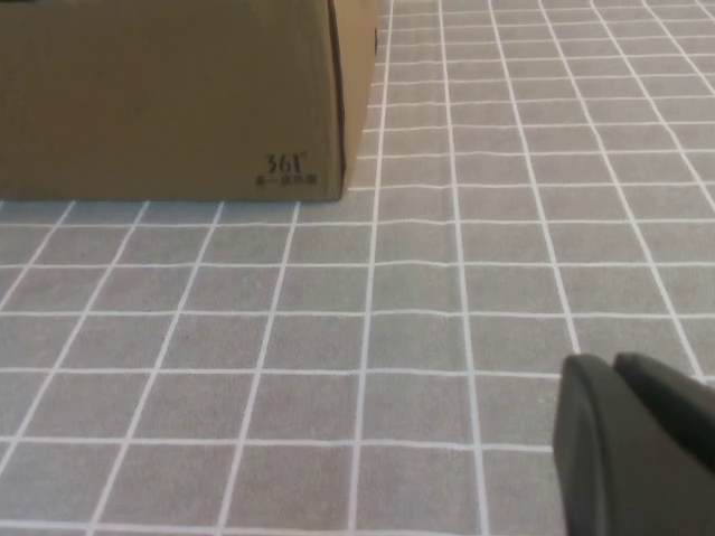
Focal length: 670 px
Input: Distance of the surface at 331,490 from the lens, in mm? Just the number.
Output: 259
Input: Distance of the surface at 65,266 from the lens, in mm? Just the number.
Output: 376
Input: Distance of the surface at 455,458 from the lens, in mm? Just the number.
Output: 269
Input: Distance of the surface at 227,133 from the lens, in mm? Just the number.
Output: 388
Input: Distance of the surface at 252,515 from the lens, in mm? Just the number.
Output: 252
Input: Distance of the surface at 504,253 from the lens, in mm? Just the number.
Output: 370
